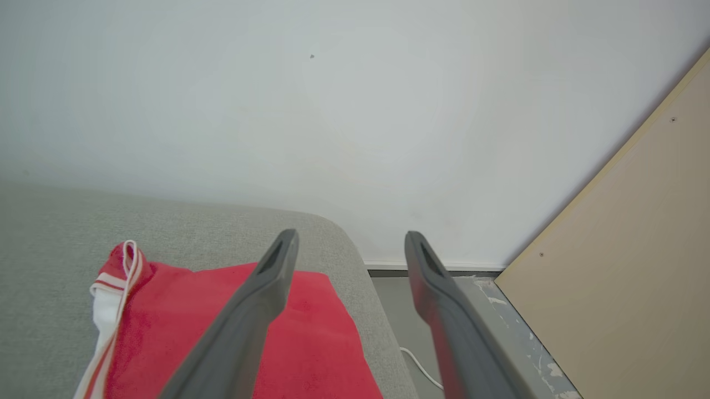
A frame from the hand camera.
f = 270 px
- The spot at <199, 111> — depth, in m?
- 0.421 metres
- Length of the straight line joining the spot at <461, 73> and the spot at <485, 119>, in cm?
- 12.4 centimetres
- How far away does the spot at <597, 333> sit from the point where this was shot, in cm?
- 75.3 centimetres
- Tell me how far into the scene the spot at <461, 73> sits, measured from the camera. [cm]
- 49.1 centimetres
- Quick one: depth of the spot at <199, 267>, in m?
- 0.278 metres
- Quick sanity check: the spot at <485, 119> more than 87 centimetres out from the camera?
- no
